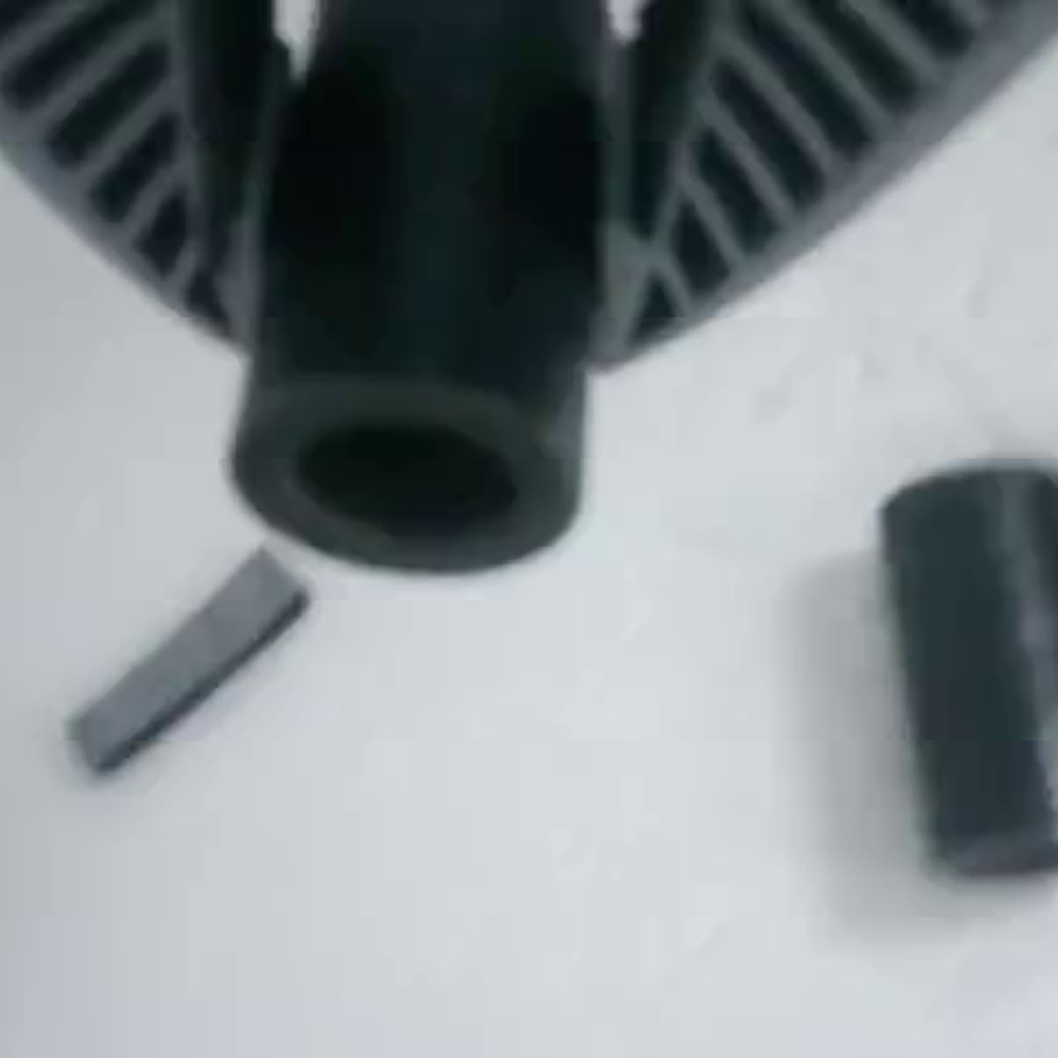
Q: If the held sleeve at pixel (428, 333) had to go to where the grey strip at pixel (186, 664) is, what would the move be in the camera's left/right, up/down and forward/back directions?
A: 2.8 inches left, 1.9 inches down, 3.9 inches forward
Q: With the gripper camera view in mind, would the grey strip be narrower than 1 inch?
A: Yes
